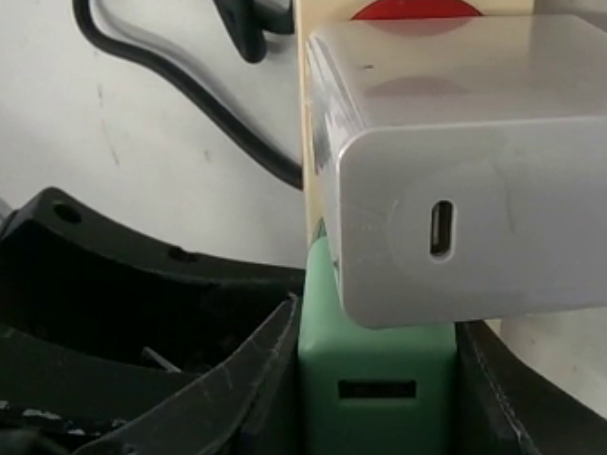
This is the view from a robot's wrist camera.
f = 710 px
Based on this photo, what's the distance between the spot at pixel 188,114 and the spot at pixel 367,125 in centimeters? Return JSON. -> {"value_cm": 22}
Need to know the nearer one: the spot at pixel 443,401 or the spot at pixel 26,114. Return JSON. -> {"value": "spot at pixel 443,401"}
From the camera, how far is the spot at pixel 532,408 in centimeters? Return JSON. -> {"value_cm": 8}
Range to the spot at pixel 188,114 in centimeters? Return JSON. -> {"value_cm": 30}
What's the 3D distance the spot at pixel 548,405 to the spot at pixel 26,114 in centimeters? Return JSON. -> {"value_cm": 45}
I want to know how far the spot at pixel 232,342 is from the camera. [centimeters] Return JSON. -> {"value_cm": 21}
